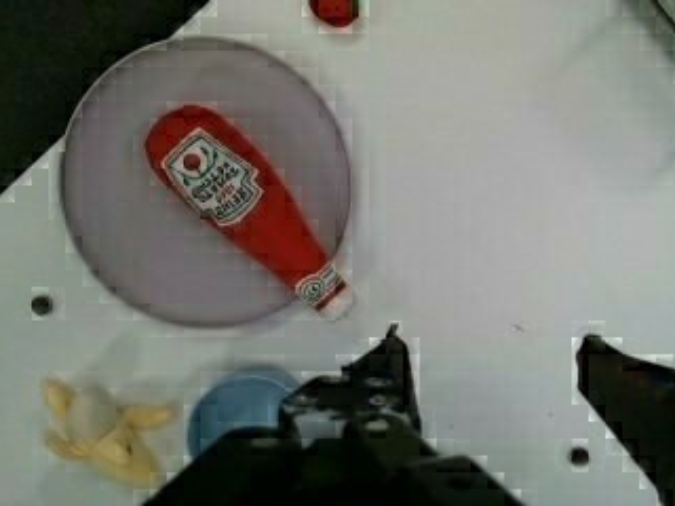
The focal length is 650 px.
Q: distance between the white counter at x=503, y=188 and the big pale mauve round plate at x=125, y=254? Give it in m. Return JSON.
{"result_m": 0.331}

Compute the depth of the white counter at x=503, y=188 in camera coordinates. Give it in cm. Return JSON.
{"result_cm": 56.5}

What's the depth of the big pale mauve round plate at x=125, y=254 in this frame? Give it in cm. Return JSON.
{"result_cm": 56.6}

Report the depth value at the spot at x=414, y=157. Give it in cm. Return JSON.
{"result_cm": 56.3}

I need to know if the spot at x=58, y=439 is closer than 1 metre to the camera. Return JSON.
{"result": true}

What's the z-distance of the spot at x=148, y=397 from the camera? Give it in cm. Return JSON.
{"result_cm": 57.4}

